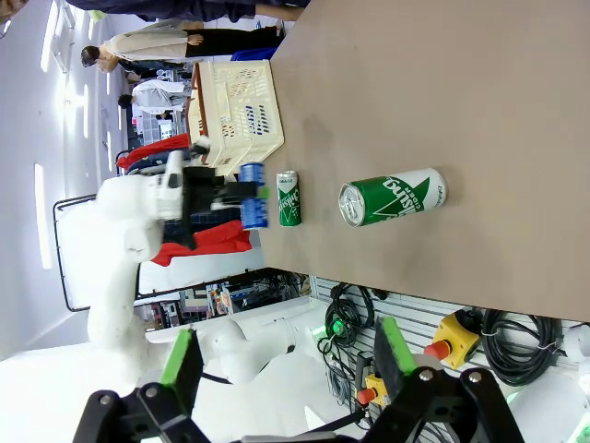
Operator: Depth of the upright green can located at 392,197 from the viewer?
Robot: 0.36 meters
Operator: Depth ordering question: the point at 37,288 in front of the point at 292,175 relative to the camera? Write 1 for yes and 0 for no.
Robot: 0
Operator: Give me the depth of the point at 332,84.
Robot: 0.59 meters
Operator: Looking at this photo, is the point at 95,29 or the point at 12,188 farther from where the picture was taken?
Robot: The point at 95,29
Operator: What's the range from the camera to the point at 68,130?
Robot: 3.89 meters
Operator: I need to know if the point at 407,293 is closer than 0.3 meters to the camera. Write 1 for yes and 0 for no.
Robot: 0
